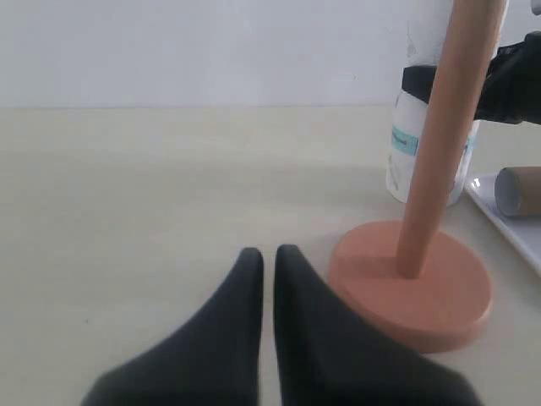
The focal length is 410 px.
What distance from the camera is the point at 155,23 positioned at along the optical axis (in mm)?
606

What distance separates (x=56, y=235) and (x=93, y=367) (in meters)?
0.169

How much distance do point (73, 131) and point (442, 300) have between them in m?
0.541

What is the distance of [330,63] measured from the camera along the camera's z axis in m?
0.641

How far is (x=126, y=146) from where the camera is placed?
0.573 metres

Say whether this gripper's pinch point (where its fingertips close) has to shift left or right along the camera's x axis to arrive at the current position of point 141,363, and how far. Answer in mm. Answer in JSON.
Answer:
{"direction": "left", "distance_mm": 20}

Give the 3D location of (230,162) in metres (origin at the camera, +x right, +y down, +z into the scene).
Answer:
(-0.050, -0.027, 0.534)

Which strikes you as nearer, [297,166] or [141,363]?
[141,363]

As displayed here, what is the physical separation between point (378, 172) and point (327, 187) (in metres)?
0.072

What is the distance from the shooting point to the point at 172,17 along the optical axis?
0.602 metres

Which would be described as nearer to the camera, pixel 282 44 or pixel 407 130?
pixel 407 130

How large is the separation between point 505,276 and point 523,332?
0.195 feet

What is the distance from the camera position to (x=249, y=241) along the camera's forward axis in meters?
0.405

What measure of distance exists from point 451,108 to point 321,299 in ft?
0.650

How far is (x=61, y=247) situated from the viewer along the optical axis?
0.402 metres

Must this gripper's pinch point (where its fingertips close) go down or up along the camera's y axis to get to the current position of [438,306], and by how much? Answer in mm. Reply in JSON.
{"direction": "down", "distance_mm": 58}

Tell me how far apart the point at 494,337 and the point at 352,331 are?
0.966 ft

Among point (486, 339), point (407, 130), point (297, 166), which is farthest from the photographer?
point (297, 166)

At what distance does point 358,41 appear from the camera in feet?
2.039

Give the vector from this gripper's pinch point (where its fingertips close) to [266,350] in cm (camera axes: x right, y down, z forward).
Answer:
(-0.3, 8.9, 18.6)

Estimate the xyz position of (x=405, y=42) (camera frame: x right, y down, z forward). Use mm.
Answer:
(203, -210, 624)

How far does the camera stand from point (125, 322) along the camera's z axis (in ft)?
1.071

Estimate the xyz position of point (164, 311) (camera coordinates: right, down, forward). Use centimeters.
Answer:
(-8.4, 10.2, 33.5)

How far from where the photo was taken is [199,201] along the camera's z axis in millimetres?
461

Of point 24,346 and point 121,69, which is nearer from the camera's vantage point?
point 24,346

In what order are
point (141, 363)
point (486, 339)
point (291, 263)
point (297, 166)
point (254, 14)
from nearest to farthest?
point (141, 363)
point (291, 263)
point (486, 339)
point (297, 166)
point (254, 14)

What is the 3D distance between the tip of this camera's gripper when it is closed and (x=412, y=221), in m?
0.204
